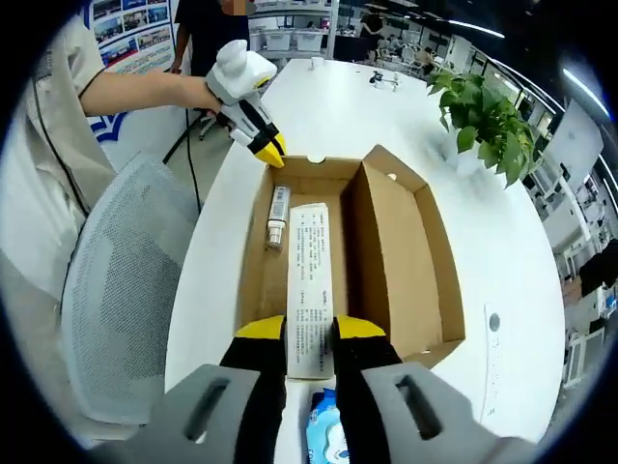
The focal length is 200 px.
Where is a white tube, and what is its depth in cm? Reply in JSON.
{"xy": [278, 217], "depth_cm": 31.5}
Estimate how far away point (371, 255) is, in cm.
25.5
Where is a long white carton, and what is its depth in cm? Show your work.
Location: (311, 285)
Opposite edges: (287, 291), (332, 291)
Span in the image = 332 - 287 = 45 px
Actual span ≈ 2.7 cm
Distance = focal length · actual span / span in the image = 200 · 2.7 / 45 = 12.0 cm
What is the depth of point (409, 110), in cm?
67.0
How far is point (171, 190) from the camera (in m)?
0.298
